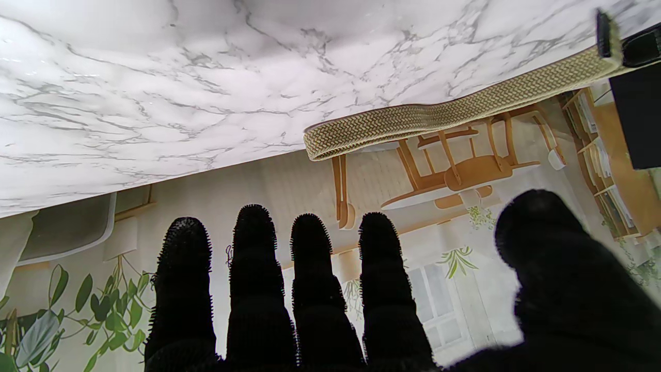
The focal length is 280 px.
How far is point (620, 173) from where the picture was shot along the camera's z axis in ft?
2.377

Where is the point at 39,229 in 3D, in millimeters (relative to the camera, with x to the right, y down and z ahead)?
(-514, 73, 502)

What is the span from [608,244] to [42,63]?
3.191 feet

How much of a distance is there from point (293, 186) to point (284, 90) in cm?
30.1

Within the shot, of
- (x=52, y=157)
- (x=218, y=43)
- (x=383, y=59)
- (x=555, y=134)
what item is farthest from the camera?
(x=555, y=134)

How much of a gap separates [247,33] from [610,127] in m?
0.993

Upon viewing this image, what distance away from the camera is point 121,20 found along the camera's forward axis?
0.369 ft

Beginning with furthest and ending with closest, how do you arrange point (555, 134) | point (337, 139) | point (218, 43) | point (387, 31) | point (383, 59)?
point (555, 134) → point (337, 139) → point (383, 59) → point (387, 31) → point (218, 43)

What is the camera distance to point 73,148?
22.4 cm

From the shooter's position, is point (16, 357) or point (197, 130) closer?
point (197, 130)

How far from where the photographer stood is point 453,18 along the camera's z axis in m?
0.173

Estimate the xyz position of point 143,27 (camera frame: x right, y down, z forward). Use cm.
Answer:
(-7.7, -6.9, 11.9)

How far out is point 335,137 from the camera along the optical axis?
32.9 centimetres

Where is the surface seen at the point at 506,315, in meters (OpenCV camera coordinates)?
(0.351, 0.243, 0.537)

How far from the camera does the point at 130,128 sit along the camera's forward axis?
0.214 m

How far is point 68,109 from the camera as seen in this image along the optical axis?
0.547 feet

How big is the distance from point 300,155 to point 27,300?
52.6 centimetres

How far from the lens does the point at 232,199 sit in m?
0.491

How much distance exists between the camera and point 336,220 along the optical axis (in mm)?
506

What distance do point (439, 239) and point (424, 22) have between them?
17.71 inches

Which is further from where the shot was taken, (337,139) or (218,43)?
(337,139)

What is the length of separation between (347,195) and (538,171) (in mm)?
463

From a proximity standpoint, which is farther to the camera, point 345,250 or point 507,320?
point 507,320
